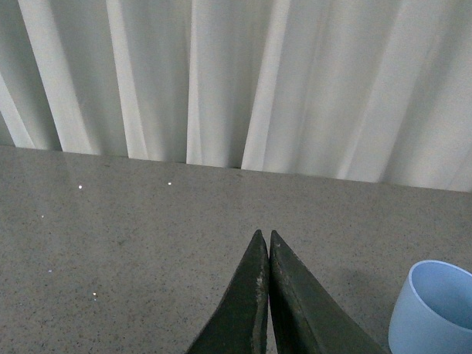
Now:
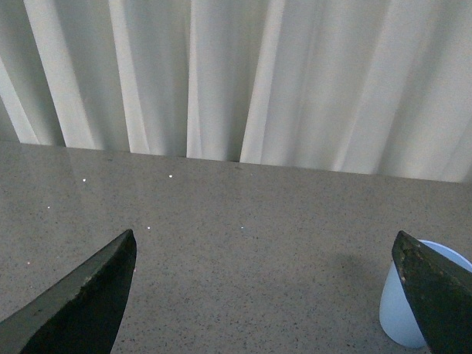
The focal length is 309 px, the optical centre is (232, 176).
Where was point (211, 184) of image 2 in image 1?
[211, 192]
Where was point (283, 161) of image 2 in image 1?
[286, 168]
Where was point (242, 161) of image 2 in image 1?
[243, 167]
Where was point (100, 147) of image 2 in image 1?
[98, 152]
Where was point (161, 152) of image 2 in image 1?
[160, 158]
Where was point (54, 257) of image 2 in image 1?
[46, 271]
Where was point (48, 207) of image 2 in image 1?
[42, 216]
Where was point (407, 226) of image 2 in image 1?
[415, 239]
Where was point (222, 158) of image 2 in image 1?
[222, 165]
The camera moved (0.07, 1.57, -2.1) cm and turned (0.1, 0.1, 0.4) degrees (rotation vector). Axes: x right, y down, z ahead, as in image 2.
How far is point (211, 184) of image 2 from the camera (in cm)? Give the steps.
In image 1: (211, 192)
Lens distortion: small
Corrected for the turn = (211, 192) rotated by (-0.1, -0.1, -0.4) degrees = (211, 193)
Disparity in y = 193 − 184 = 9 px, too small to triangulate
Depth by eye ≈ 60.7 cm
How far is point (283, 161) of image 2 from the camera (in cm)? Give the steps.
In image 1: (286, 168)
Lens distortion: small
Corrected for the turn = (286, 168) rotated by (-0.1, -0.1, -0.4) degrees = (285, 168)
Disparity in y = 168 − 161 = 7 px, too small to triangulate
Depth by eye ≈ 67.0 cm
